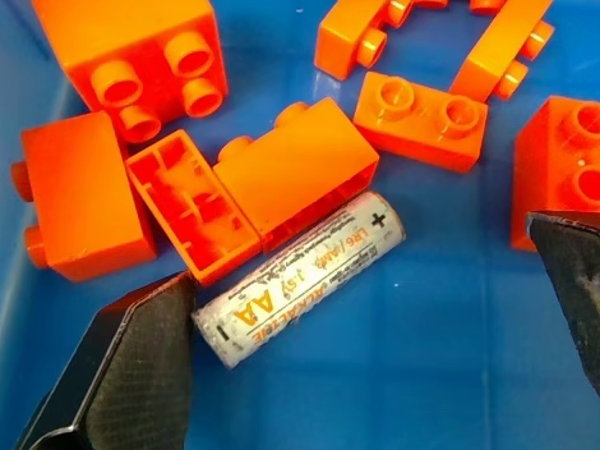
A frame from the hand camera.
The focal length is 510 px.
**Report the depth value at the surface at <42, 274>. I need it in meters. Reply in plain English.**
The surface at <42, 274> sits about 0.110m away.

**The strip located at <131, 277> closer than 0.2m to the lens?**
I don't see the strip anywhere in the frame.

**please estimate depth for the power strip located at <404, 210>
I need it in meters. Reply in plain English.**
There isn't a power strip in this view.

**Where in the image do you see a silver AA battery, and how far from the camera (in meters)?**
<298, 276>, 0.107m

